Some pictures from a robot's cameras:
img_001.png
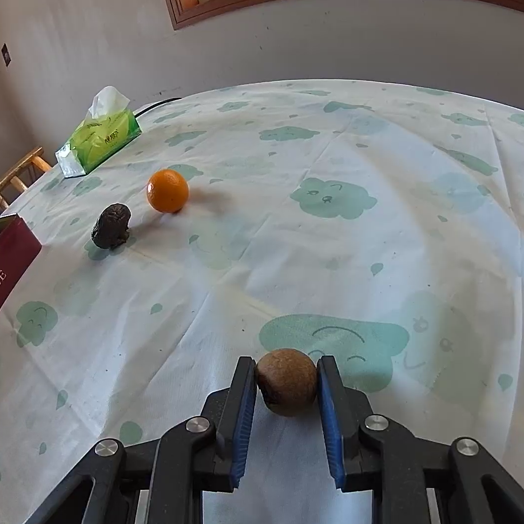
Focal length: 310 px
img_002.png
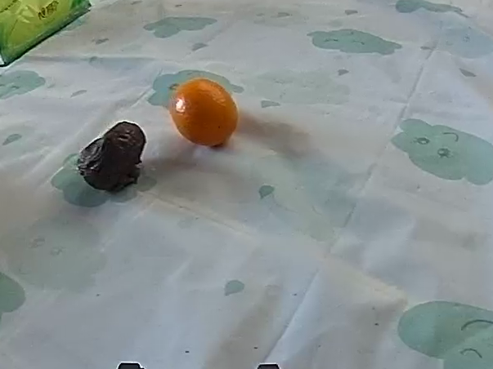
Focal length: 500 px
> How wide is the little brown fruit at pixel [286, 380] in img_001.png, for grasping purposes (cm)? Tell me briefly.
Just about 2.2 cm.
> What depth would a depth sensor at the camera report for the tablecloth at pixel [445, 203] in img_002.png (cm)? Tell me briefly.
Maybe 21.0 cm.
